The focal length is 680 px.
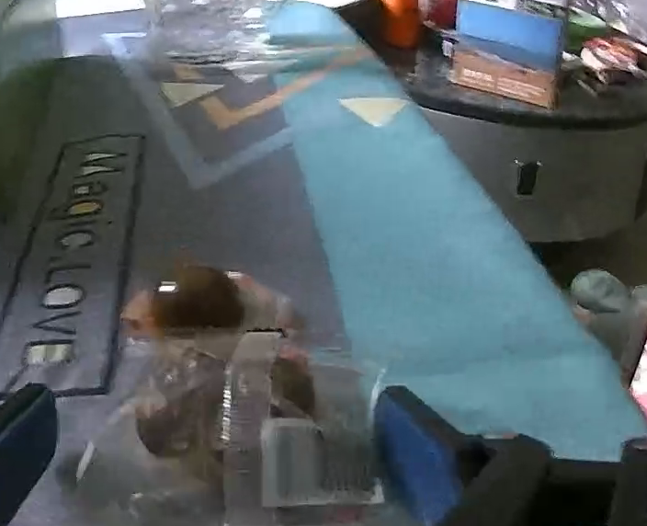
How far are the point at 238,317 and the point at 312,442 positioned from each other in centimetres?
6.7

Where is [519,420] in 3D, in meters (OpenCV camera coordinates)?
(0.052, 0.040, 0.169)

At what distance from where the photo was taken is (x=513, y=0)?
802 mm

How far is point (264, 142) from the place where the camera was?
0.982 feet

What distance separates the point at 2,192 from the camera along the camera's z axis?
0.234 metres

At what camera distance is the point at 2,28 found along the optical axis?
0.227 meters

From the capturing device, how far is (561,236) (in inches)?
38.28

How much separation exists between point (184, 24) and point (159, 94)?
5.0cm

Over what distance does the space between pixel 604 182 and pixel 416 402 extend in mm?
908

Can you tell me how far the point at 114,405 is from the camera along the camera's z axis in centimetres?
16.7

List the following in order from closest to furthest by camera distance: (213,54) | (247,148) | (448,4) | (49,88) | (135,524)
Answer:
(135,524), (247,148), (49,88), (213,54), (448,4)

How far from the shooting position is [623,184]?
0.955m

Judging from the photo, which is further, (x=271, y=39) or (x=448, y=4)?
(x=448, y=4)

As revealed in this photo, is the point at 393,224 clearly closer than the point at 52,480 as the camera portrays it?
No

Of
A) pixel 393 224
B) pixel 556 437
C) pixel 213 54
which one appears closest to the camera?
pixel 556 437

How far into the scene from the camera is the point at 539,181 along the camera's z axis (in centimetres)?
90.7

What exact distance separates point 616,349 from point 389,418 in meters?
0.598

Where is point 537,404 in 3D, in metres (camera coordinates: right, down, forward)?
(0.058, 0.037, 0.174)

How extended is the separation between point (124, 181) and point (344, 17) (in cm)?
74.8

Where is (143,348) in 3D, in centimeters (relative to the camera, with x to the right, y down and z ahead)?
(-5.0, 2.4, 18.6)

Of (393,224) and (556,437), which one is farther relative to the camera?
(393,224)

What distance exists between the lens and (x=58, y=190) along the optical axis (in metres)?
0.260

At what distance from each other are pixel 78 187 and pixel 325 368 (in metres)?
0.163
